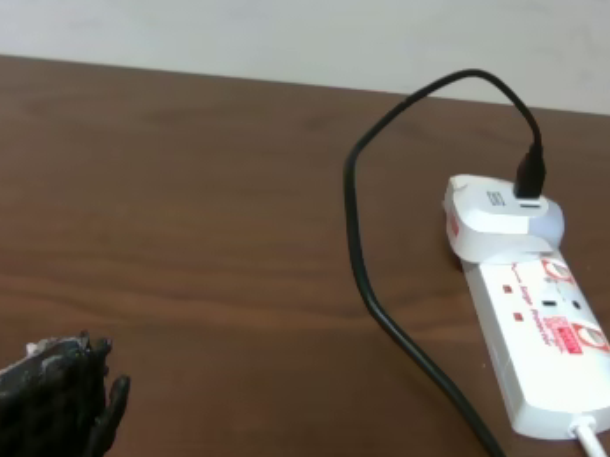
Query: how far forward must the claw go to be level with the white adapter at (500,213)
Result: About 8.9 inches along the axis.
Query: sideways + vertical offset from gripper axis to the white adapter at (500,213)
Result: Go 2.7 inches to the right and 3.4 inches down.
